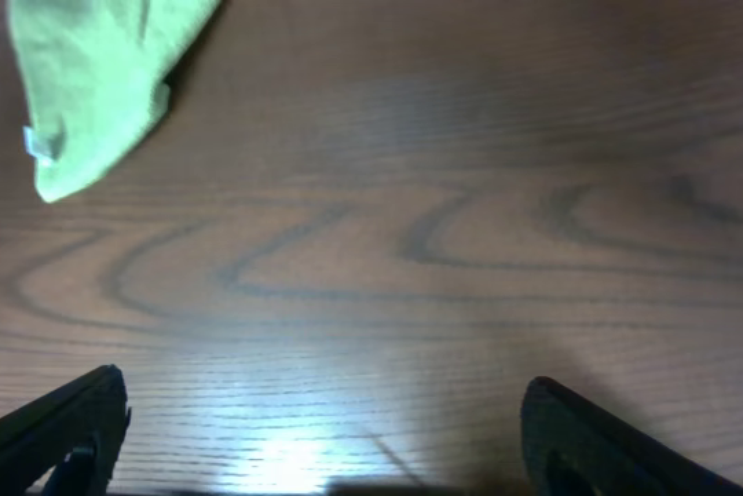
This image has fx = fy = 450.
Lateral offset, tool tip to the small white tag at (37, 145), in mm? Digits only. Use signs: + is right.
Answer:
-230
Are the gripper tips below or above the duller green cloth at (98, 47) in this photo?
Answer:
below
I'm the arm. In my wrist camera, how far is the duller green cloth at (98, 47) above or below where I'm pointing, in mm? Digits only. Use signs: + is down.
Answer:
-68
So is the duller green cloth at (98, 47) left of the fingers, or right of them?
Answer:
left
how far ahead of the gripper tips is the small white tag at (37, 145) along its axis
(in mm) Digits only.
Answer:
283
